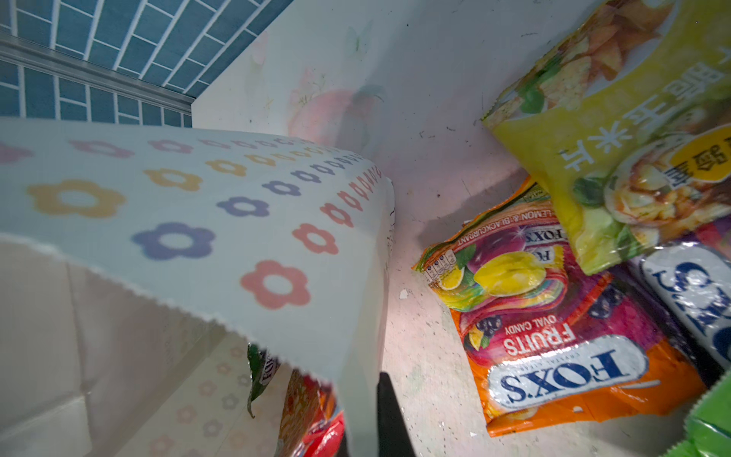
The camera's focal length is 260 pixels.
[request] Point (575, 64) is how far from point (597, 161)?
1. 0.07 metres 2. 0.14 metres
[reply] 1
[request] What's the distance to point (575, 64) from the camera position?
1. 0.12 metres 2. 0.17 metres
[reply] 2
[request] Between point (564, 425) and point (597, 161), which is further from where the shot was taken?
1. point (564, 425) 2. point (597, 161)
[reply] 1
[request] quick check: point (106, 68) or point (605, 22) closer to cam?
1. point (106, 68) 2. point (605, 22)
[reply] 2
